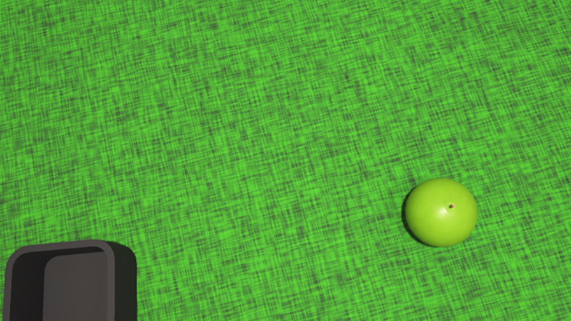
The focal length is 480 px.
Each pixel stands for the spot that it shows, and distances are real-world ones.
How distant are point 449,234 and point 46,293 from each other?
0.365 m

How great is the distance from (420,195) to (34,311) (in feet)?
1.164

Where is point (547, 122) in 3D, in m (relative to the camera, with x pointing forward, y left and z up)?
(0.470, -0.257, 0.037)

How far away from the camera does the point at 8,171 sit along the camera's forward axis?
478mm

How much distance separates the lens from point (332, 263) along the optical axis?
0.443m

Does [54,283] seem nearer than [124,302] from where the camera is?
No

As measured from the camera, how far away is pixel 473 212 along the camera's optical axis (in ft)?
1.318

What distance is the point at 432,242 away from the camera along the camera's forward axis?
411 mm

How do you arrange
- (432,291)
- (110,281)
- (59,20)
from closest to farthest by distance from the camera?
(110,281)
(432,291)
(59,20)

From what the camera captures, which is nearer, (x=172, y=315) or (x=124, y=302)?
(x=124, y=302)

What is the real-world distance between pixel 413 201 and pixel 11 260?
344mm

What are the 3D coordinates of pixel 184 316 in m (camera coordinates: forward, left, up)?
(0.436, 0.092, -0.143)

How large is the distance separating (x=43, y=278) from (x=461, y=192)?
15.13 inches

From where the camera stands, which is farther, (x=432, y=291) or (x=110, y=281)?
(x=432, y=291)

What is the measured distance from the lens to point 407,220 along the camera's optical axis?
0.423 meters

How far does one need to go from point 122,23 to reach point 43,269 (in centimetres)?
26.2

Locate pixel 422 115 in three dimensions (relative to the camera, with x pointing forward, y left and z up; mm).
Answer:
(476, -136, 45)

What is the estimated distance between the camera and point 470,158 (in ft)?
1.521

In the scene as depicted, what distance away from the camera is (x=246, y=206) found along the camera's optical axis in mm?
460

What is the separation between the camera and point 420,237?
41.5 cm

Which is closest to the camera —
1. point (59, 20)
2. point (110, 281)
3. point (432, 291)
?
point (110, 281)

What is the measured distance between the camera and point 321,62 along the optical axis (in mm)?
495

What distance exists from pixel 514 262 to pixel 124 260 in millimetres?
351
